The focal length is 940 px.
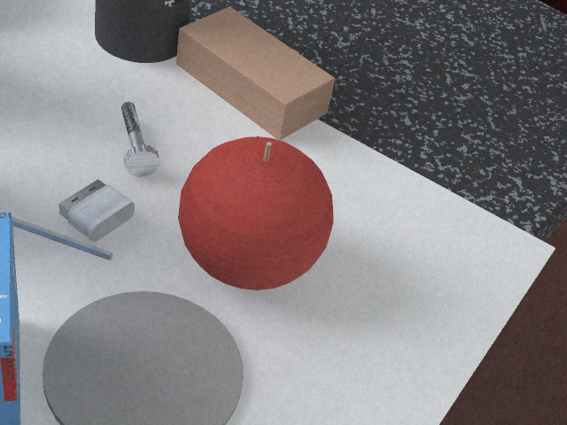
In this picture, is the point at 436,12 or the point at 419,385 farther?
the point at 436,12

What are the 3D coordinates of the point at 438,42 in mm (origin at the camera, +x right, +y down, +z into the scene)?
(110, -119, 661)

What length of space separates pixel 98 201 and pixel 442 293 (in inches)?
7.25

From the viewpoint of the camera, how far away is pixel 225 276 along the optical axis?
1.451 feet

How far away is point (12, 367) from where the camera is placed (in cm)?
35.1

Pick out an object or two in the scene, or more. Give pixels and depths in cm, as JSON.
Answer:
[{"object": "plug", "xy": [97, 210], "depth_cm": 47.7}, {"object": "coaster", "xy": [143, 364], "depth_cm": 42.5}]

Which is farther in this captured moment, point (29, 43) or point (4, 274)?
point (29, 43)

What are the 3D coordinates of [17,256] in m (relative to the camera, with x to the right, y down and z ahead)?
(-0.132, 0.022, 0.464)

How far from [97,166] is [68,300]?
0.10 m

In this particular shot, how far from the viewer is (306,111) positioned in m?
0.56

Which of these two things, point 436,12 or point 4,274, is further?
point 436,12

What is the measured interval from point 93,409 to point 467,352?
183 millimetres

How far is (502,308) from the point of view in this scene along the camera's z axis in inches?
19.22

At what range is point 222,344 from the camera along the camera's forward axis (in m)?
0.44

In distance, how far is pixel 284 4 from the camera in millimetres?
665

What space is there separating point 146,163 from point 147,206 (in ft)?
0.08

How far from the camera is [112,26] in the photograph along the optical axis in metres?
0.58

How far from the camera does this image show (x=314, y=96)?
0.56 meters
